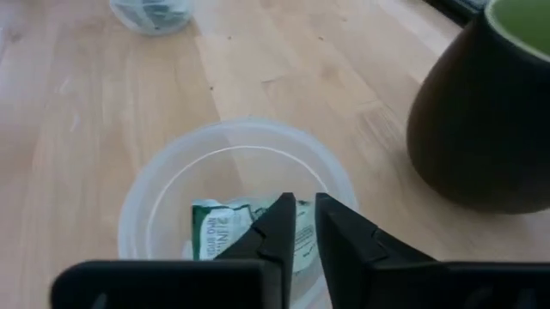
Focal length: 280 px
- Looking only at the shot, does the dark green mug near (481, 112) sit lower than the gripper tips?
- no
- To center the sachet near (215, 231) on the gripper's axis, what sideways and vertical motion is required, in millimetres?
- left by 45 mm / down by 39 mm
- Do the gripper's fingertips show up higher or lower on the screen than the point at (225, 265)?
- higher
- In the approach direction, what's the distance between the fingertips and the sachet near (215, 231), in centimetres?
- 3.5 cm
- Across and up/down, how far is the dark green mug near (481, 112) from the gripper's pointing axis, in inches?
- right by 3.4 in / up by 1.1 in
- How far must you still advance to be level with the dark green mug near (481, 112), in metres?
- 0.035 m
